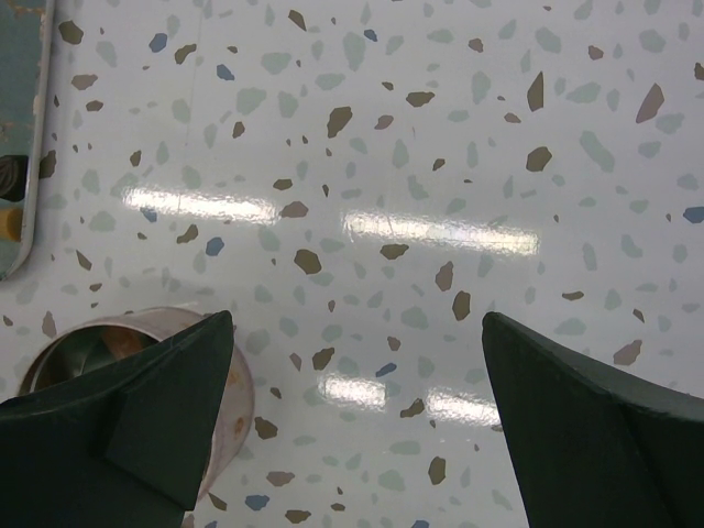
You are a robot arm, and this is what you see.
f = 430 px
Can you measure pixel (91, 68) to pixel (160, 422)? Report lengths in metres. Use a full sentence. The direct distance between pixel (91, 68) and pixel (160, 422) works out to 0.334 metres.
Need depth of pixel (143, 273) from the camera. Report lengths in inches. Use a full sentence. Measured from the camera, pixel (143, 273) is 12.7 inches away.
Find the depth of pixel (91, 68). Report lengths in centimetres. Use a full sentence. The z-distance from the camera to pixel (91, 68) is 32.3 centimetres.
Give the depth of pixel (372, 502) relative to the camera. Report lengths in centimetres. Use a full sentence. In this image, the depth of pixel (372, 502) is roughly 31.1 centimetres.
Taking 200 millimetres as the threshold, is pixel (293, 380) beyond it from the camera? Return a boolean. True
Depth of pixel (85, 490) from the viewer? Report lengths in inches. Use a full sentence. Relative to the camera, pixel (85, 490) sits at a depth of 2.8 inches.
